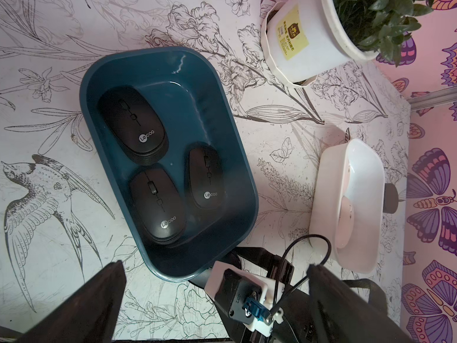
the dark blue storage box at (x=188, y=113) less than 10 cm from the end effector fingertips
Reply YES or NO.
NO
